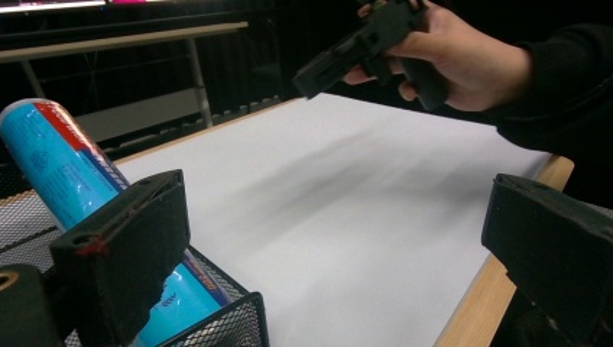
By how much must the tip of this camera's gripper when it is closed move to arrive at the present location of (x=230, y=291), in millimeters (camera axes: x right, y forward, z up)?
(-60, 94, -70)

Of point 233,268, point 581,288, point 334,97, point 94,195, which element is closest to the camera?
point 581,288

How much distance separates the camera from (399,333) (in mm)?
233

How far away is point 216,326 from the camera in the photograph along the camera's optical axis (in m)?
0.163

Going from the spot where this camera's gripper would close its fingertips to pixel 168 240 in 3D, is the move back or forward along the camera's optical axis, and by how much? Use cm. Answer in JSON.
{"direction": "back", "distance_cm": 3.3}

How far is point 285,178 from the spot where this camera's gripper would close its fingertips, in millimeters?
329

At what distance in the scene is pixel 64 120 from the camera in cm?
27.9

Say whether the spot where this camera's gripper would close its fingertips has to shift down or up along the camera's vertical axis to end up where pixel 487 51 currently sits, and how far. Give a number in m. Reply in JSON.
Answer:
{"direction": "up", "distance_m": 0.113}

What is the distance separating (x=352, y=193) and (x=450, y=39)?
0.669ft

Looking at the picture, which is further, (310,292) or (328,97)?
(328,97)

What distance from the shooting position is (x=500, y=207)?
8.5 centimetres

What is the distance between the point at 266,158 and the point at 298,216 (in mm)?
164

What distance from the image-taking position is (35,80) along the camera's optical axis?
1400 millimetres

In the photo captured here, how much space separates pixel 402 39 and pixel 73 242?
268 mm

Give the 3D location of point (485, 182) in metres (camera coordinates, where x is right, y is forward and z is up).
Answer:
(0.230, 0.402, -0.012)

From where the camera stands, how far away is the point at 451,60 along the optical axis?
0.880 feet

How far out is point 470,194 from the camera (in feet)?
1.256

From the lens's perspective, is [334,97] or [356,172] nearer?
[356,172]

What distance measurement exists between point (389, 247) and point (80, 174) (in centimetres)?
27.7

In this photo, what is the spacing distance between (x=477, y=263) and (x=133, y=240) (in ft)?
0.989

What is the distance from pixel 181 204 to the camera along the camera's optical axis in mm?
88

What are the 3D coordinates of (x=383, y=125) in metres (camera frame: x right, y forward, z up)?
(0.146, 0.594, 0.092)

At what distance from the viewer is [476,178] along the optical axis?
412mm

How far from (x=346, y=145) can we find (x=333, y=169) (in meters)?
0.085

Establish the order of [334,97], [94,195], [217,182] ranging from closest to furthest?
[94,195], [217,182], [334,97]

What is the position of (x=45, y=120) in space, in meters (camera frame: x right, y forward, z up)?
(-0.227, 0.270, 0.046)

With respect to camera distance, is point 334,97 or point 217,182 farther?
point 334,97
